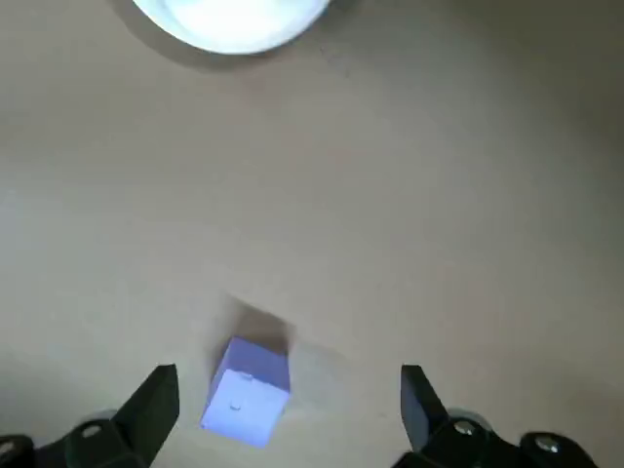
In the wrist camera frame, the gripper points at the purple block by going down.
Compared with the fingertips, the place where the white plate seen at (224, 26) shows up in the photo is higher.
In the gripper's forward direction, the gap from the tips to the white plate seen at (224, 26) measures 6.6 in.
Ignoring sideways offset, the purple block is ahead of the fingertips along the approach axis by 5.3 in.
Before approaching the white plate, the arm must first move 2.5 in left and 8.0 in up.
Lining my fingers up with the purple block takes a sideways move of 1.7 in left.
